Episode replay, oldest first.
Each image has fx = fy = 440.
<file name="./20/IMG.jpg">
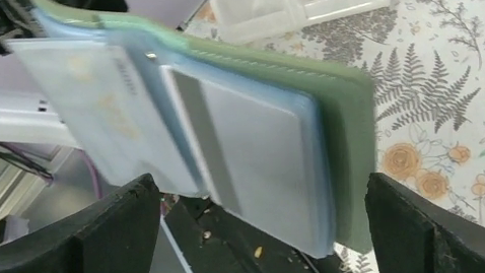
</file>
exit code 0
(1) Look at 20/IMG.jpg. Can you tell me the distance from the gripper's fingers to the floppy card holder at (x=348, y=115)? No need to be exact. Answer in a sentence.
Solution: The distance separating the floppy card holder at (x=348, y=115) from the fingertips is 4 cm.
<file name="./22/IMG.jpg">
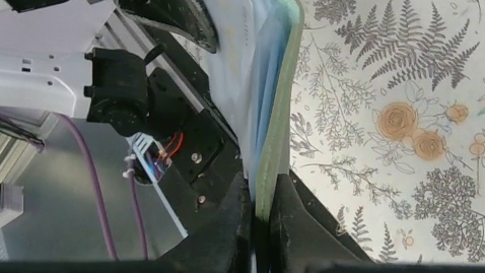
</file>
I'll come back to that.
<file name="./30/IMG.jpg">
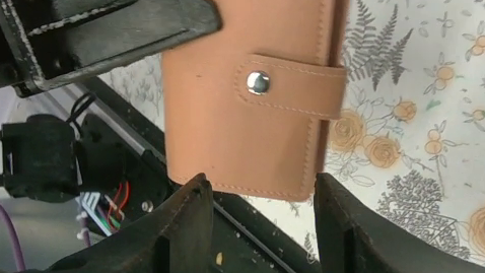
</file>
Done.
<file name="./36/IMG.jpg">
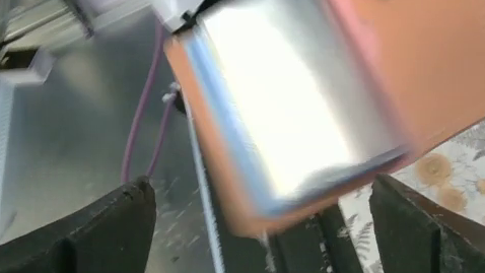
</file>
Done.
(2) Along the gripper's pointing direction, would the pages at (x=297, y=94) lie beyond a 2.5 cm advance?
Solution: Yep
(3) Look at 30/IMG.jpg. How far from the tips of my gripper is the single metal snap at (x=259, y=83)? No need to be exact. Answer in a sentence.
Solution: The single metal snap at (x=259, y=83) sits 5 cm from the gripper's fingertips.
